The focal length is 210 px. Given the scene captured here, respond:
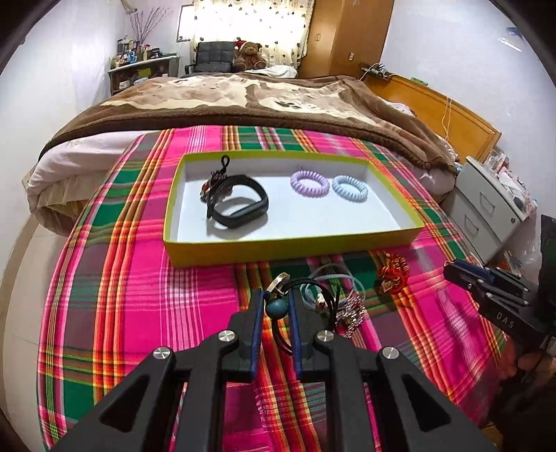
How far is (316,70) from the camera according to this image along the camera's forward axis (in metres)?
1.66

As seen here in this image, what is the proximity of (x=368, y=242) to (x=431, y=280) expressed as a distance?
0.11 m

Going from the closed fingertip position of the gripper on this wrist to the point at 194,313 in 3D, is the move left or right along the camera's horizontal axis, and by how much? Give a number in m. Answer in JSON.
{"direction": "left", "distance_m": 0.060}

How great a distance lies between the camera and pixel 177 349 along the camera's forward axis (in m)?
0.13

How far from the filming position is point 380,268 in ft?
0.61

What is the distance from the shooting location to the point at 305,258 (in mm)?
200

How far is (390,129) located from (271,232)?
39.82 inches

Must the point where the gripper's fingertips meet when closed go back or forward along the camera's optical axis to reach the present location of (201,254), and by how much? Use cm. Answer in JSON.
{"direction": "forward", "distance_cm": 3.1}

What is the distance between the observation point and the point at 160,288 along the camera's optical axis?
155 millimetres

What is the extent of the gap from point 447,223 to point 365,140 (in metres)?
0.40

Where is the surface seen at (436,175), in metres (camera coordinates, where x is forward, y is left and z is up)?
(0.665, -0.666, 0.261)

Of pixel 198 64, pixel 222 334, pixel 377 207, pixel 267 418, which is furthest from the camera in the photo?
pixel 198 64

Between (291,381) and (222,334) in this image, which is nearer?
(222,334)

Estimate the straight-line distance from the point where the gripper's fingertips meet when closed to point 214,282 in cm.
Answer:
6.3

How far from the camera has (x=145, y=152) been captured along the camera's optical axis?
11.48 inches

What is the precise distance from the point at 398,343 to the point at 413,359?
0.03 metres

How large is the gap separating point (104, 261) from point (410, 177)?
52.9cm

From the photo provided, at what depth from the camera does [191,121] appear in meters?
0.46

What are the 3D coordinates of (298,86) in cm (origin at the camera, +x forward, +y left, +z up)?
(134.3, -18.3, 118.4)

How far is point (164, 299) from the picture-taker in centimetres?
14.9

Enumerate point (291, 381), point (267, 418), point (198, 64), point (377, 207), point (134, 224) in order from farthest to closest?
point (198, 64), point (377, 207), point (134, 224), point (291, 381), point (267, 418)

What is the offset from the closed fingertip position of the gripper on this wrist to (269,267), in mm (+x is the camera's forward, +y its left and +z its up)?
(57, 4, 10)

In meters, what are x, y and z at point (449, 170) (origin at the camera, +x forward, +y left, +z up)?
(0.665, -0.763, 0.299)

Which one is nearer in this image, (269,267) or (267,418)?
(267,418)

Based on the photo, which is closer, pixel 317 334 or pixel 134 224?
pixel 317 334

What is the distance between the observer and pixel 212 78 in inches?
45.52

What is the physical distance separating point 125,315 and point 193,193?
156mm
